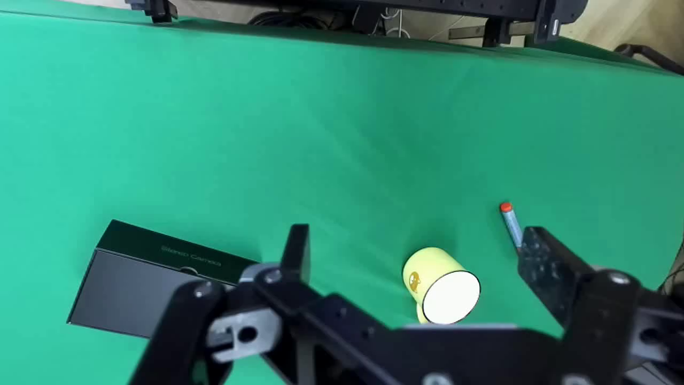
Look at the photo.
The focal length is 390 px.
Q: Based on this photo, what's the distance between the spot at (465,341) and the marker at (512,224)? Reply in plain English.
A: The straight-line distance between the spot at (465,341) and the marker at (512,224) is 629 mm.
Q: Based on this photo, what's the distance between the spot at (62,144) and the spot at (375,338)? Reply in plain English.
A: The straight-line distance between the spot at (62,144) and the spot at (375,338) is 488 mm.
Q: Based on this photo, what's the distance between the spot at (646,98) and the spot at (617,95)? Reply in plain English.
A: The straight-line distance between the spot at (646,98) and the spot at (617,95) is 66 mm.
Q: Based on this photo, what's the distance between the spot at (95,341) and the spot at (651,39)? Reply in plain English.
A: The straight-line distance between the spot at (95,341) and the spot at (651,39) is 2151 mm.
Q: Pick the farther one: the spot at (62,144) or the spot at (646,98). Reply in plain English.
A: Of the spot at (62,144) and the spot at (646,98), the one with the larger depth is the spot at (646,98).
